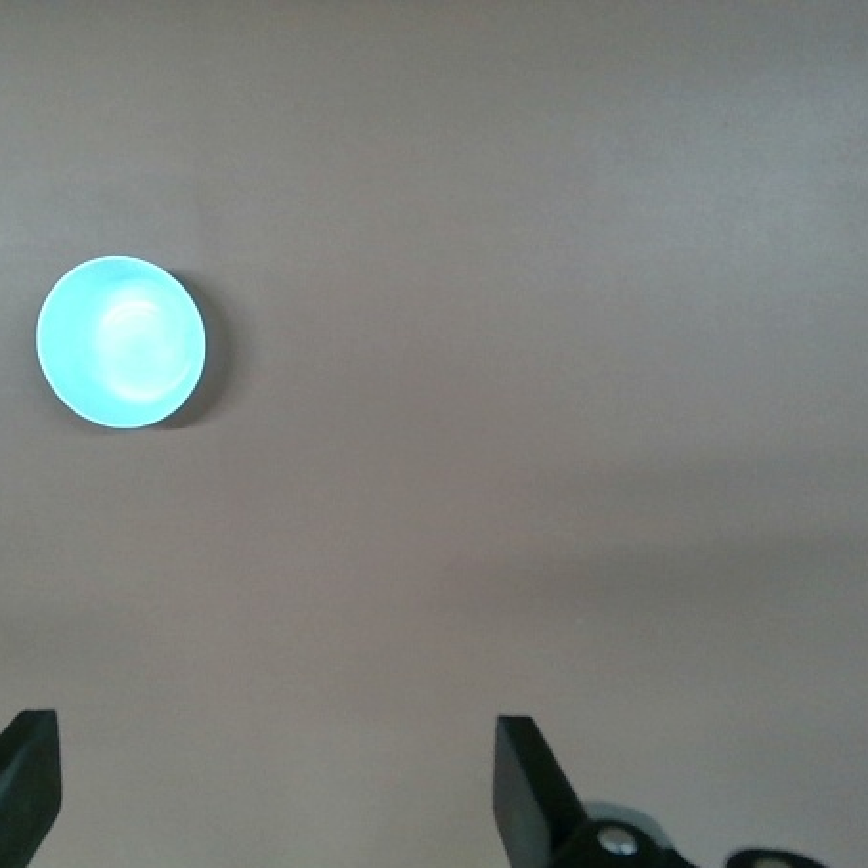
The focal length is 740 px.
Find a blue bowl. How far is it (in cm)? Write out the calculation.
Location: (119, 329)
Endpoints: (121, 257), (121, 427)
Span in the image = 427 - 257 = 170 px
Real span ≈ 12.2 cm
Distance = focal length · real span / span in the image = 740 · 12.2 / 170 = 53.1 cm
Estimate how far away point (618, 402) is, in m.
0.560
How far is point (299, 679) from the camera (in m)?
0.607
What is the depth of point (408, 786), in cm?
62.3
